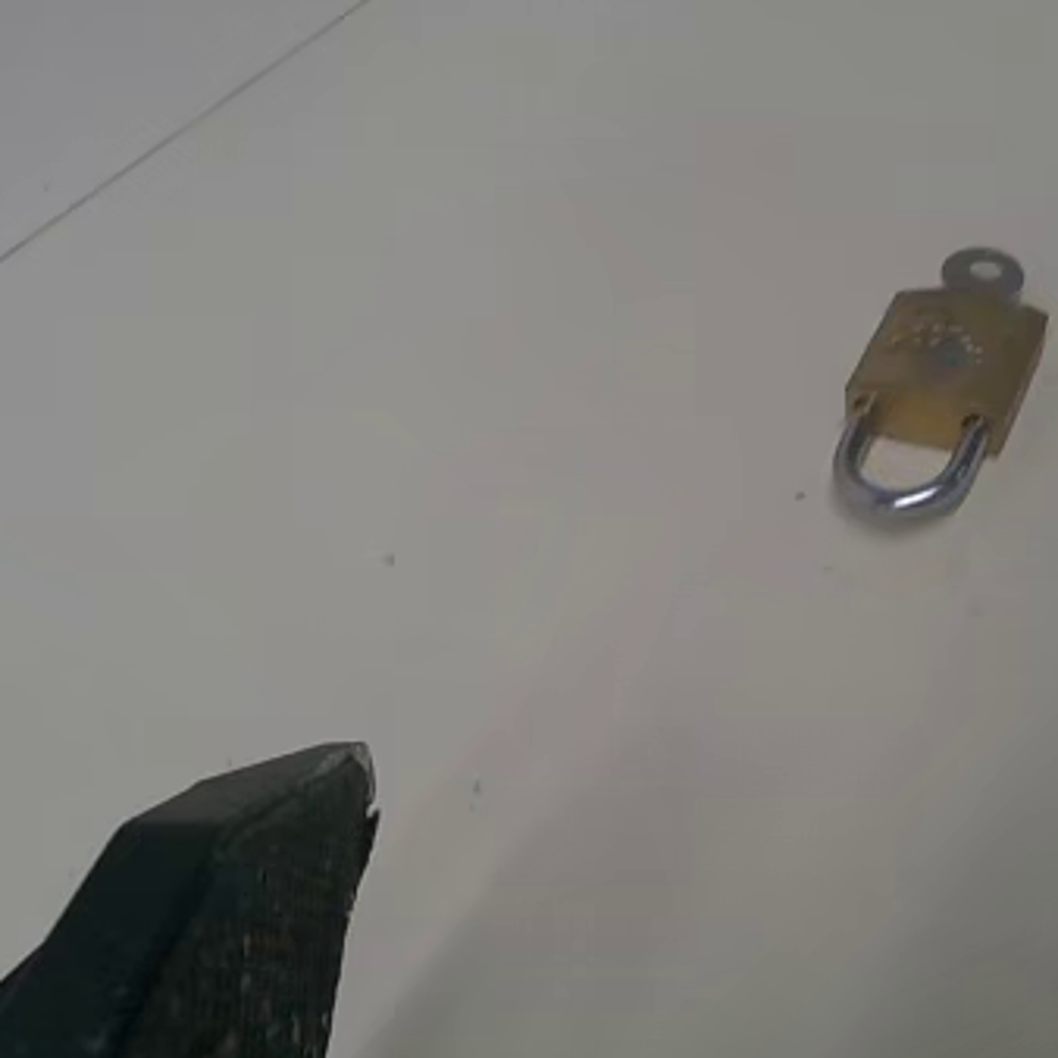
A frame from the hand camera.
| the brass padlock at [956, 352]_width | 2.3 centimeters |
